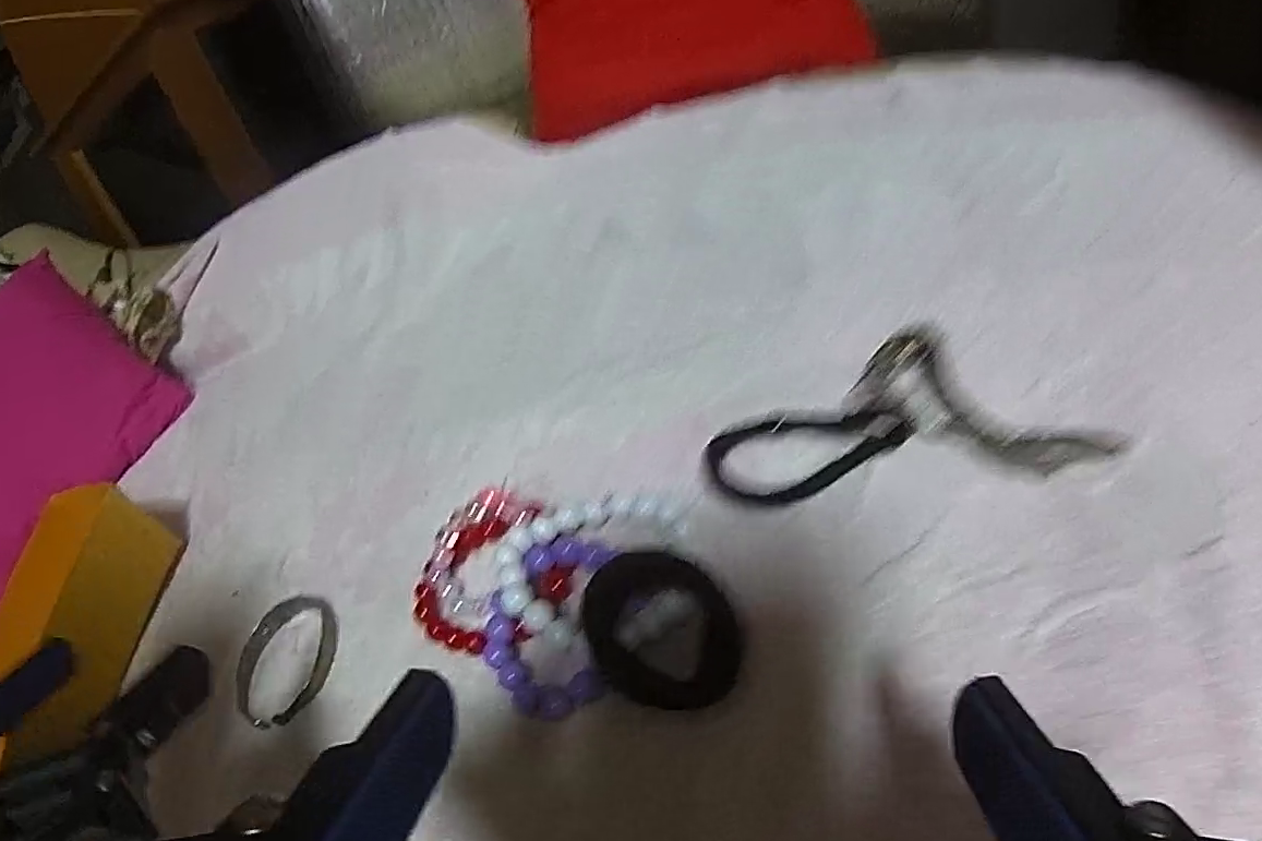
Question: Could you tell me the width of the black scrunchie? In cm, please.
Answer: 4.2 cm.

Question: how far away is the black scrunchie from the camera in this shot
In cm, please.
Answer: 18.5 cm.

